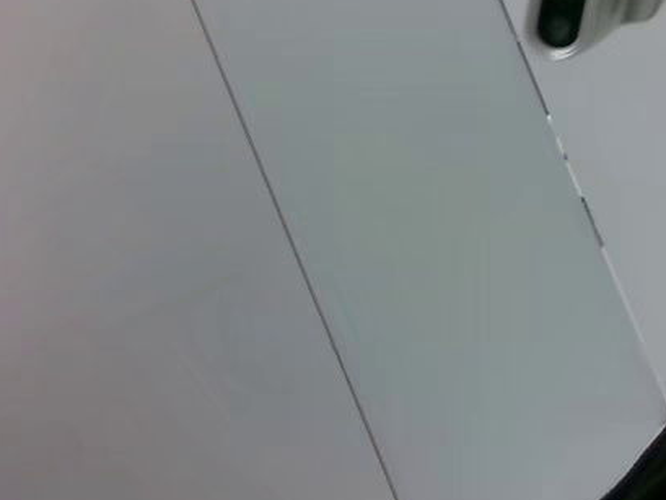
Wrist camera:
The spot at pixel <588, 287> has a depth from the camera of 35.8in.
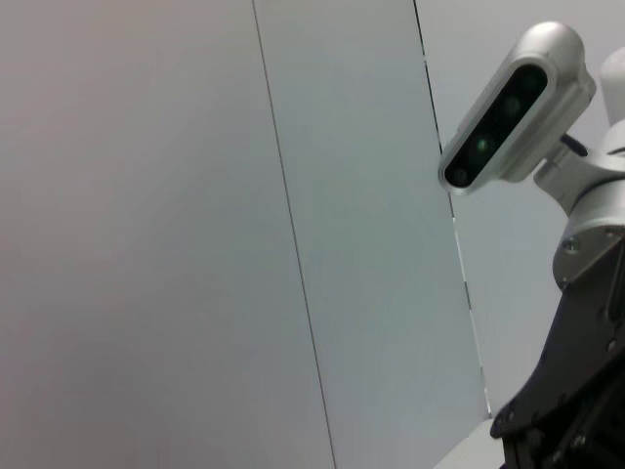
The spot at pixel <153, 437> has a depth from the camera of 18.4in.
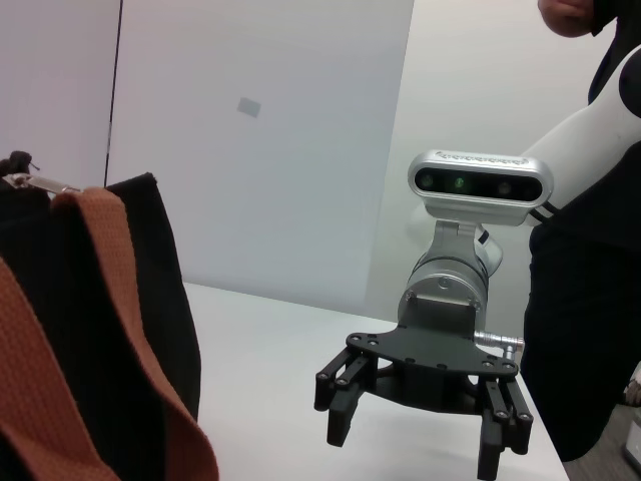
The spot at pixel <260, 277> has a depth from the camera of 35.8in.
